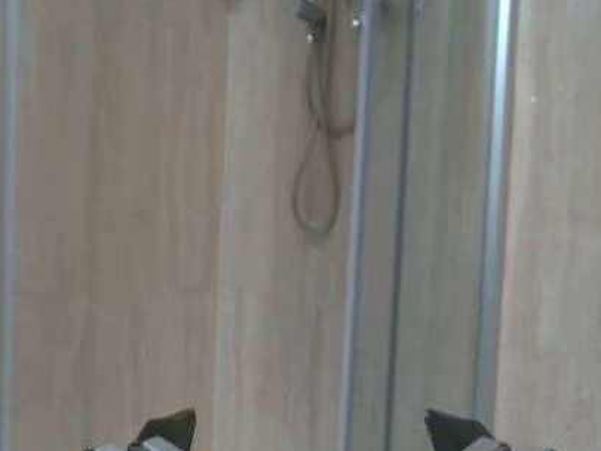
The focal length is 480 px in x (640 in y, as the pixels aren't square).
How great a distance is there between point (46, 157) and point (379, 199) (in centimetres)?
84.0

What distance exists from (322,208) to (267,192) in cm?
20.3

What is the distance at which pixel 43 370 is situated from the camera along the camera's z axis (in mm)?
1138

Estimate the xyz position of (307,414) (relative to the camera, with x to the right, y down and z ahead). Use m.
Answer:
(0.021, 0.382, 1.287)

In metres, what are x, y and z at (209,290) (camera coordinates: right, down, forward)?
(-0.284, 0.152, 1.515)

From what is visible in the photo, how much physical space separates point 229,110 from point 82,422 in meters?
0.81

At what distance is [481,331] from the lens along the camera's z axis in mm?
990

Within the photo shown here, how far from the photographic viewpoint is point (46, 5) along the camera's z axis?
113.7 centimetres

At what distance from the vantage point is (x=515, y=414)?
0.96 meters

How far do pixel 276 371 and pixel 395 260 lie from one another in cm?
72.8

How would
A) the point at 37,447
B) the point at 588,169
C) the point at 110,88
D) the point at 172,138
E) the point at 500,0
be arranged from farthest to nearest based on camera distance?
the point at 172,138, the point at 110,88, the point at 37,447, the point at 500,0, the point at 588,169

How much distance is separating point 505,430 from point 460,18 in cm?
64.2

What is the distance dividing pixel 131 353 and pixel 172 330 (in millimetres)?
140

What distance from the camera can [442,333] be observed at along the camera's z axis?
1051mm

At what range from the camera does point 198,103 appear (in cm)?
147.0

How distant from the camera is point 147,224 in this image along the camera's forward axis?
1.35 meters

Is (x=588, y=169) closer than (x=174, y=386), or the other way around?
(x=588, y=169)

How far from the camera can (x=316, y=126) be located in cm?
131.5

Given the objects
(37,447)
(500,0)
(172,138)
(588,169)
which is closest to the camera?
(588,169)

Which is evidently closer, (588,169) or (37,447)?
(588,169)

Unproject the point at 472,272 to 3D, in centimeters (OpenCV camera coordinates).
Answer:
(35.8, 7.3, 101.3)

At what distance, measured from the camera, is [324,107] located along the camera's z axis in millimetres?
1304
